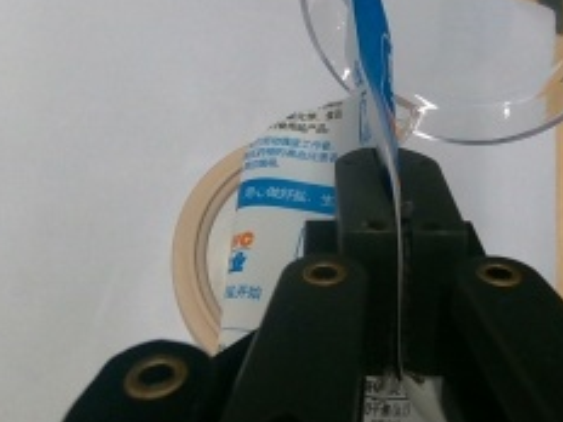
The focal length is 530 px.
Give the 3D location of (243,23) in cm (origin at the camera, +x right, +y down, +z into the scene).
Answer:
(-2.0, -10.2, 29.0)

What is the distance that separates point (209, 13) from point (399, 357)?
0.812 feet

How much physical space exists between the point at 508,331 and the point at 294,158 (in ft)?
0.27

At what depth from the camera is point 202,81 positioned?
27.6cm

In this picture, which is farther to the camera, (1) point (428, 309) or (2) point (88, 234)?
(2) point (88, 234)

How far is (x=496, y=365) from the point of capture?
2.43 inches

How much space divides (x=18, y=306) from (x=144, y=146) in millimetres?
88

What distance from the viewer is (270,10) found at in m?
0.29

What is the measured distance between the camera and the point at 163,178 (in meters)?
0.26

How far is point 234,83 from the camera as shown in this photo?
10.92 inches

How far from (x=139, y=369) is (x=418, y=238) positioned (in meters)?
0.05

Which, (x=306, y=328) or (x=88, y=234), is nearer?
(x=306, y=328)

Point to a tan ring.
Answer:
[197, 236]

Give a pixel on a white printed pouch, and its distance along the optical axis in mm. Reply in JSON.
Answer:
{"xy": [287, 217], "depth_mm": 125}

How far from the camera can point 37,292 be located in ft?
0.77

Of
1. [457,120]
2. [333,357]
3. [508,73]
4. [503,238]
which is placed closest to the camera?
[333,357]

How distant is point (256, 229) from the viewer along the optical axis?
12.6 centimetres

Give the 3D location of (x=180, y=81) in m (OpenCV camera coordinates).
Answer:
(-0.050, -0.066, 0.274)

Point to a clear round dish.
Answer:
(493, 30)

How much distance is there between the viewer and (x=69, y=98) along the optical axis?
0.26 m
